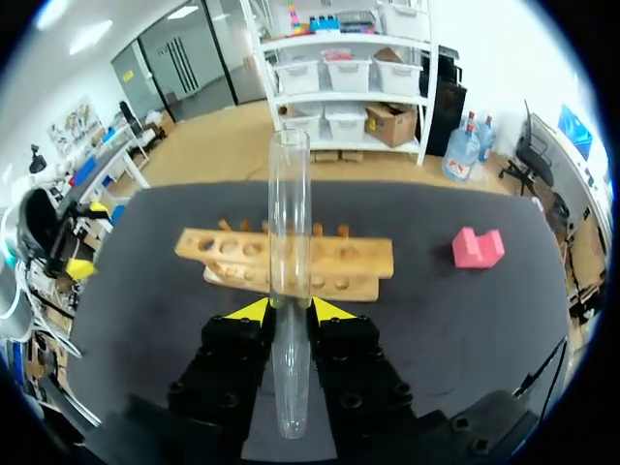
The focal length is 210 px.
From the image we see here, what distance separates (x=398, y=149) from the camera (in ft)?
4.493

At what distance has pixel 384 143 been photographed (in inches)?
54.37

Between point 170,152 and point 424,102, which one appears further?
point 170,152

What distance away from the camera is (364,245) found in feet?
0.599

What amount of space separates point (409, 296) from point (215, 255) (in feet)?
0.780

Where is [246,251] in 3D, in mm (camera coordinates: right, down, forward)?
(-52, 26, 205)

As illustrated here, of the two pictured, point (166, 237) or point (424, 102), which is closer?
point (166, 237)

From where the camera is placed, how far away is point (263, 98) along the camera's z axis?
2.861m

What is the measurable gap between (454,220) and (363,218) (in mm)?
167

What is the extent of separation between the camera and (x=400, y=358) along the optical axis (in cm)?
17.9

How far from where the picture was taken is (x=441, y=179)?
1302 mm

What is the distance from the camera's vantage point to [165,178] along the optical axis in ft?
6.688

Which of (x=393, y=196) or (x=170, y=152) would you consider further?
(x=170, y=152)

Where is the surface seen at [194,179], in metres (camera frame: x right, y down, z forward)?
(-1.054, -0.471, 1.874)

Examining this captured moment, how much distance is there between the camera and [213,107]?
3036 mm

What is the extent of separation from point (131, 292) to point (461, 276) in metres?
0.565

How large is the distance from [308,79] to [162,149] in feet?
9.014

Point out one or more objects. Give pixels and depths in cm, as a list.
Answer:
- test tube [289, 223]: 9.7 cm
